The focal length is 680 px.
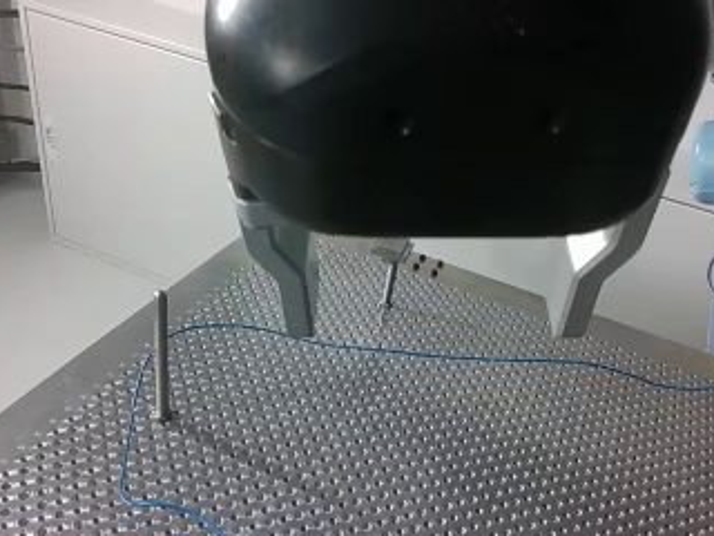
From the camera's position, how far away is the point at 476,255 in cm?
172.5

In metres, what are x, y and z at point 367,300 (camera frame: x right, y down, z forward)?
(0.014, 0.044, 0.927)

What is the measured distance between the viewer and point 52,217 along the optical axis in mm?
2051

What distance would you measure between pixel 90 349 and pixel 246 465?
240 millimetres

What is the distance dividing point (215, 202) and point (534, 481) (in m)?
1.28

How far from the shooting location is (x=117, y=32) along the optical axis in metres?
1.67

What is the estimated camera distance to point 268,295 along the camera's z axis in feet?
2.97

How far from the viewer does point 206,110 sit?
1.66m

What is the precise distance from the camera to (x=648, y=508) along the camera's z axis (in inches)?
26.92

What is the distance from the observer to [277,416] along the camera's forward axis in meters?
0.72

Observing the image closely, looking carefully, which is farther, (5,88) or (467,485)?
(5,88)

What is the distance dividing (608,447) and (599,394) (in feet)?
0.30

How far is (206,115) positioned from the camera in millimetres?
1662

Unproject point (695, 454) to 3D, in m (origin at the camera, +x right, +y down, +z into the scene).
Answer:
(0.387, 0.214, 0.759)

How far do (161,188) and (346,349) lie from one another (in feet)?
3.80

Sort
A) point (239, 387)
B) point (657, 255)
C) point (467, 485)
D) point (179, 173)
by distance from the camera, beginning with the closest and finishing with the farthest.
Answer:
point (467, 485), point (239, 387), point (657, 255), point (179, 173)

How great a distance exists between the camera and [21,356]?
1.69 metres

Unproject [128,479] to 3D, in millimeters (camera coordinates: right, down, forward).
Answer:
(-211, 195, 633)

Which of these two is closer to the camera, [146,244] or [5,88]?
[146,244]

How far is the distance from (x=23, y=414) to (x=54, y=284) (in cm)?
135.3

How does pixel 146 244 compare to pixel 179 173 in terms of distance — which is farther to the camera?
pixel 146 244

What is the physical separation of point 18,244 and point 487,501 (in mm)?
1829

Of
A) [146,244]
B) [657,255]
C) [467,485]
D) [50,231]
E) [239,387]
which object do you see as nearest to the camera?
[467,485]
